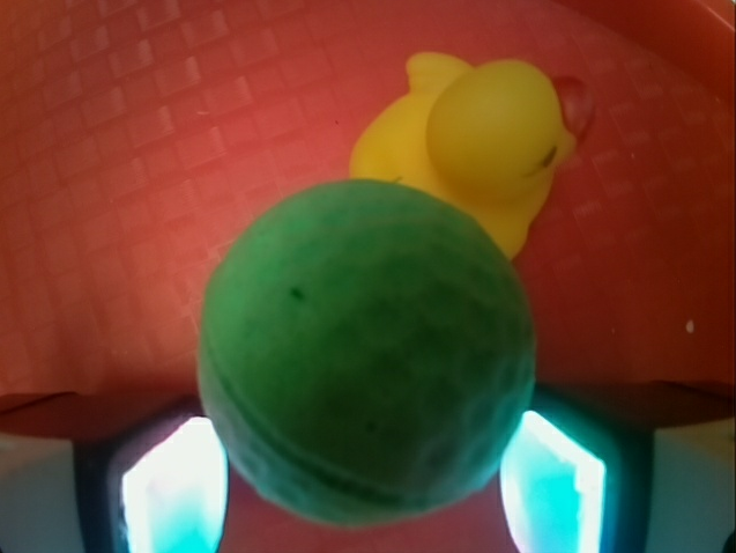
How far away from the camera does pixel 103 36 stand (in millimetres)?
73

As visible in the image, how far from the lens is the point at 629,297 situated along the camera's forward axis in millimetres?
73

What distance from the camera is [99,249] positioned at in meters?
0.070

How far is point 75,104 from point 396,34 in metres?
0.067

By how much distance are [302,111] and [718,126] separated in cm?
8.9

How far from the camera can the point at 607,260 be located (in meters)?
0.074

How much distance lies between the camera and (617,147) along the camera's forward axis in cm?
7.5

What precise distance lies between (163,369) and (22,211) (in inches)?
1.78

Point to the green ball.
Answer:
(365, 359)

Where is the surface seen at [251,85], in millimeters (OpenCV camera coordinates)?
(-23, -38, 73)

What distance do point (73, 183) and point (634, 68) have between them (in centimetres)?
11.8

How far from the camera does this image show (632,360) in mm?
73

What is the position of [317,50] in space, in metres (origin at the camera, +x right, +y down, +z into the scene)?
(-0.010, -0.045, 0.074)

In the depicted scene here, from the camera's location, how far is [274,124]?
0.073 meters

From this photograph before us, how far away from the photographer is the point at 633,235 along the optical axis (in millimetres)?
74

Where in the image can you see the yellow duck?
(483, 142)
